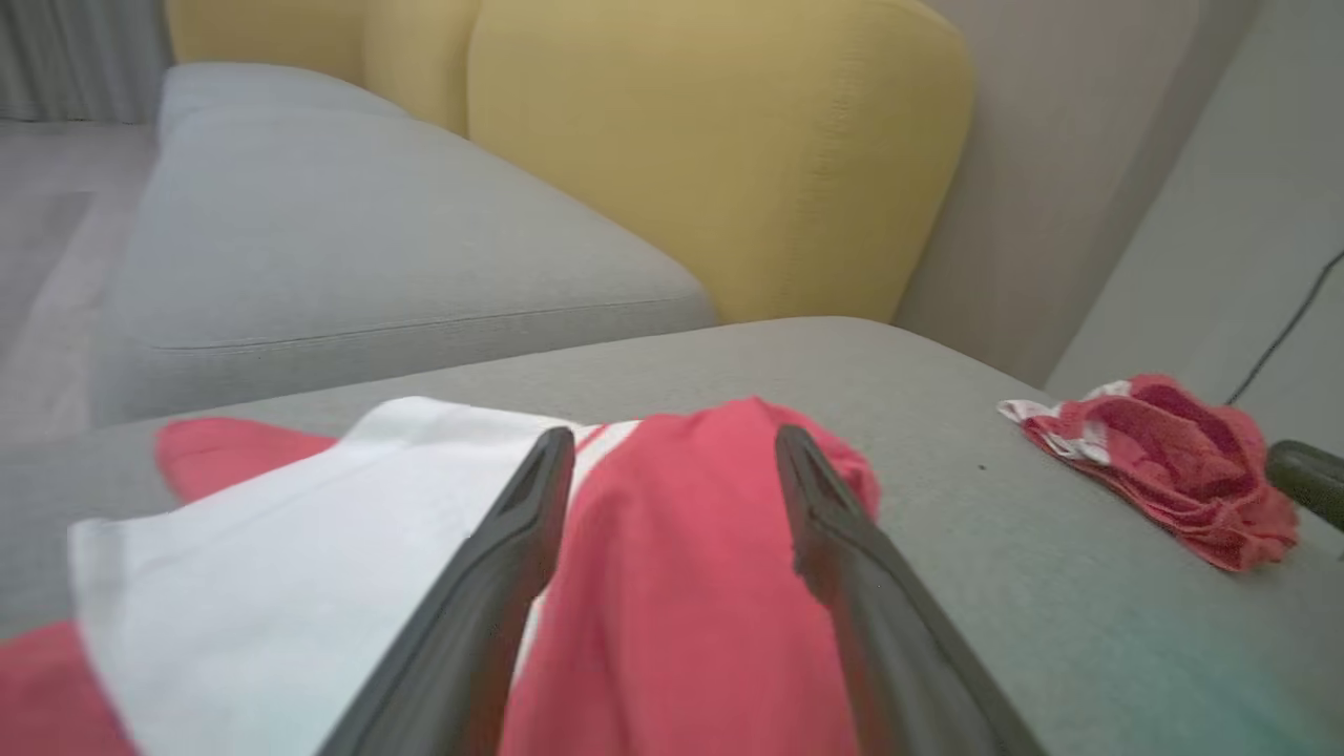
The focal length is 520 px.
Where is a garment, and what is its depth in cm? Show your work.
Pixel: (1173, 449)
Edge pixels: (1129, 500), (1197, 399)
Size in pixels = sqrt((1197 - 1129)**2 + (500 - 399)**2) = 122 px
Real size ~ 6.9 cm
Depth = focal length * real size / size in pixels = 520 * 6.9 / 122 = 29.4 cm
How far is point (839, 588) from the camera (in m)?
0.079
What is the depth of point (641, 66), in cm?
73.3
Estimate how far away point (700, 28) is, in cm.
64.5
